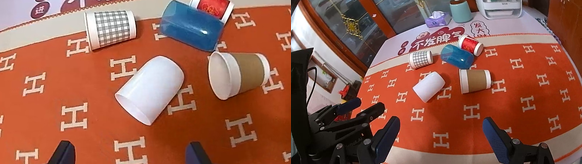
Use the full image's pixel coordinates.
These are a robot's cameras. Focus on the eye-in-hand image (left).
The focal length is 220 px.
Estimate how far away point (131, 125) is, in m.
0.341
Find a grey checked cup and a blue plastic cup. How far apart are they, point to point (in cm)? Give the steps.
Grey checked cup: at (110, 29), depth ≈ 37.5 cm
Blue plastic cup: at (191, 29), depth ≈ 35.8 cm
Gap in the image plane ≈ 13.9 cm
Depth gap = 37.5 - 35.8 = 1.7 cm
Total distance = √(gap in the image plane² + depth gap²) = √(13.9² + 1.7²) = 14.0 cm
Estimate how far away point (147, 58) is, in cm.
39.7
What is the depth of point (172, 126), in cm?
33.2
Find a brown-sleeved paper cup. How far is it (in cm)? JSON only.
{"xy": [239, 74], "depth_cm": 29.0}
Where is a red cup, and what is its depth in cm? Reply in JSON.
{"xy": [211, 3], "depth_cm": 37.6}
